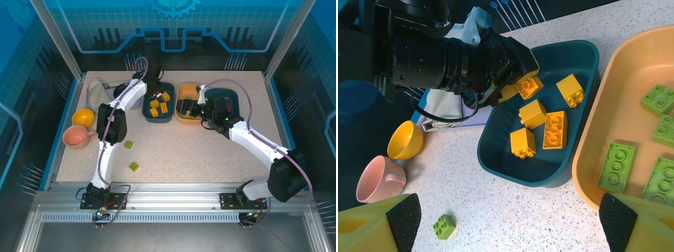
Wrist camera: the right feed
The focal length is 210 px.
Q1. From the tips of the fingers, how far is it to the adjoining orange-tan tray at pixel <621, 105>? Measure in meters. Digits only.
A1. 0.277

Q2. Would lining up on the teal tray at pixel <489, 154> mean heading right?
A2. No

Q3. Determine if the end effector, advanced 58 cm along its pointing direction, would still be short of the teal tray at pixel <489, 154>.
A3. No

